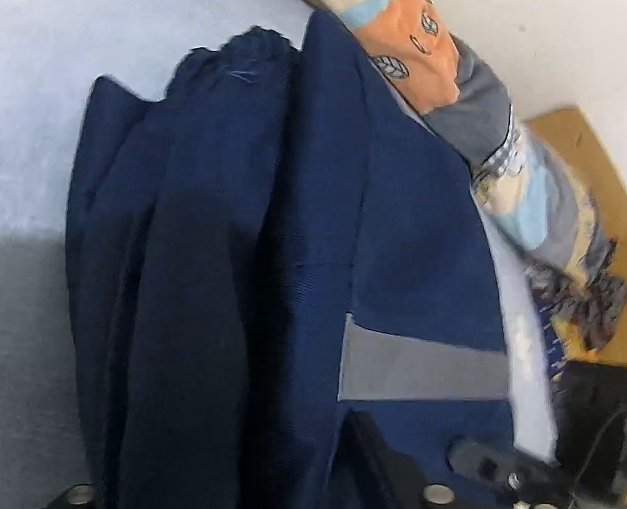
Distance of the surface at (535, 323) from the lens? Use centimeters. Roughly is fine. About 74 centimetres
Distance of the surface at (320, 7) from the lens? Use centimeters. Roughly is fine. About 41 centimetres
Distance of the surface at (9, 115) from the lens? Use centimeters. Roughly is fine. About 11 centimetres
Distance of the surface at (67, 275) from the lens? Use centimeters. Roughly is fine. About 11 centimetres
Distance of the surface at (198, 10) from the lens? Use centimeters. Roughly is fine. About 24 centimetres
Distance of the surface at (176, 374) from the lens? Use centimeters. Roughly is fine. About 7 centimetres
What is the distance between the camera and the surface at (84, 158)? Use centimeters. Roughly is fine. About 12 centimetres
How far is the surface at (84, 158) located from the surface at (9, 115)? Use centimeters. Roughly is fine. About 4 centimetres
